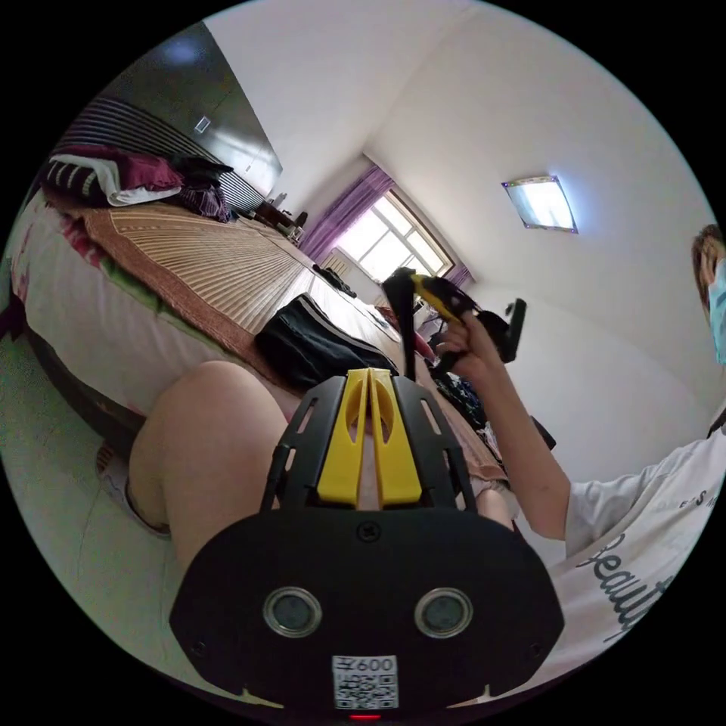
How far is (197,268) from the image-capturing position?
1.169ft

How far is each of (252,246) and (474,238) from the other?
561.2 cm

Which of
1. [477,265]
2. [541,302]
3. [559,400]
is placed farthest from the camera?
[477,265]

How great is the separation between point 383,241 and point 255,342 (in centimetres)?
625.9

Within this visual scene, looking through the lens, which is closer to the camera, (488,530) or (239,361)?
(488,530)

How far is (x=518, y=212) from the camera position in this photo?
2.63m

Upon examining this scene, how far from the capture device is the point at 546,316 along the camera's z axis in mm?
3756

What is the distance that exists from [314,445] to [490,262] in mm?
6484

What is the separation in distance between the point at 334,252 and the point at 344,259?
0.33 metres

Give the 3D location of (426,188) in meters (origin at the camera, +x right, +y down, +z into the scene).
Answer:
(1.398, -4.405, 3.918)

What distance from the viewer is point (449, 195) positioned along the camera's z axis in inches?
143.14

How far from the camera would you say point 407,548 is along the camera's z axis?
4.2 centimetres

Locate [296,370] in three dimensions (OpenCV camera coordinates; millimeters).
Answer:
(-126, -2, 365)

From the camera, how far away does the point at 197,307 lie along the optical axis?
288 millimetres

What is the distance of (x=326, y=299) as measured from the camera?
3.825 feet

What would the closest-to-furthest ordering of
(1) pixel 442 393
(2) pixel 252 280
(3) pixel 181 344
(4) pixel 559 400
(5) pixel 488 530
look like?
1. (5) pixel 488 530
2. (3) pixel 181 344
3. (2) pixel 252 280
4. (1) pixel 442 393
5. (4) pixel 559 400

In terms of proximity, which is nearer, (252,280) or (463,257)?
(252,280)

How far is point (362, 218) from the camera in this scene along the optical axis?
4.92m

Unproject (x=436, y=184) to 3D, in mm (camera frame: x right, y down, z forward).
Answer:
(1548, -4208, 3574)

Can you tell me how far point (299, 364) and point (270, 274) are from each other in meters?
0.59

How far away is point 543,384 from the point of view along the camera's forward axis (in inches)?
130.08

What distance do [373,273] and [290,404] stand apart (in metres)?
6.21

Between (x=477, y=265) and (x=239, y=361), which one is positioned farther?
(x=477, y=265)
